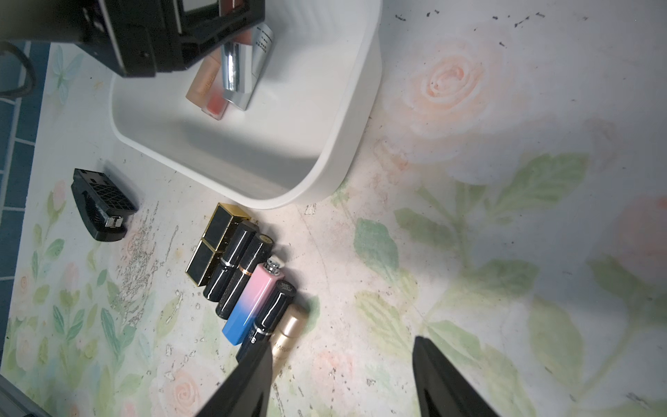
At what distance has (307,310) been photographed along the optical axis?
0.203 m

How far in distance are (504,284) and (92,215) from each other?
0.430 metres

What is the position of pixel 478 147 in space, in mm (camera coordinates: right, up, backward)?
(101, 46, -167)

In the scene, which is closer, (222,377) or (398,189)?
(398,189)

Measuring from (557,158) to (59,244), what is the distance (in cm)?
60.3

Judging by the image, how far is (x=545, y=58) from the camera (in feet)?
0.519

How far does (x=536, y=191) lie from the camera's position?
0.502 ft

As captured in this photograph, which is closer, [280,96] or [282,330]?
[282,330]

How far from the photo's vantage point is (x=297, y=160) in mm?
218

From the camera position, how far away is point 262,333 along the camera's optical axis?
0.195 metres

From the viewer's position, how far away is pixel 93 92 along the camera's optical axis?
36.1 centimetres

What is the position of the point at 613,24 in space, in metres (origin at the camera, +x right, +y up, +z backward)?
(0.174, 0.113, -0.147)

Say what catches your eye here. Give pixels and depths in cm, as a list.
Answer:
- counter (468,252): 16.3 cm

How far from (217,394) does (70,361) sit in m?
0.439

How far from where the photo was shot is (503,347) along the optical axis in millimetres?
152

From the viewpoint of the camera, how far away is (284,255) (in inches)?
8.49

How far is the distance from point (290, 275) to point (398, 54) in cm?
19.8

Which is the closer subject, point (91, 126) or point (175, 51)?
point (175, 51)
